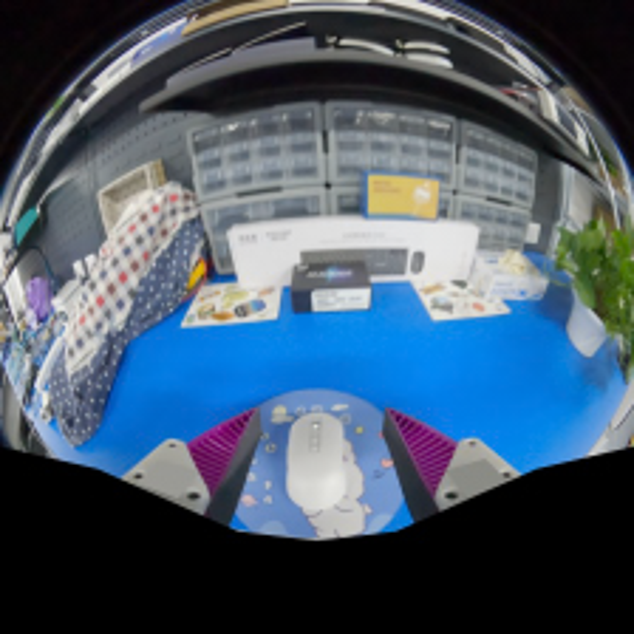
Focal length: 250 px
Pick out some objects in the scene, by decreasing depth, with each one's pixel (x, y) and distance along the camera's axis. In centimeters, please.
- sticker sheet: [216, 304]; 50.3 cm
- white keyboard box: [264, 253]; 48.1 cm
- sticker sheet: [451, 298]; 46.0 cm
- black small box: [315, 287]; 43.0 cm
- yellow box: [386, 193]; 39.8 cm
- white computer mouse: [315, 471]; 21.5 cm
- blue round mouse pad: [375, 502]; 19.9 cm

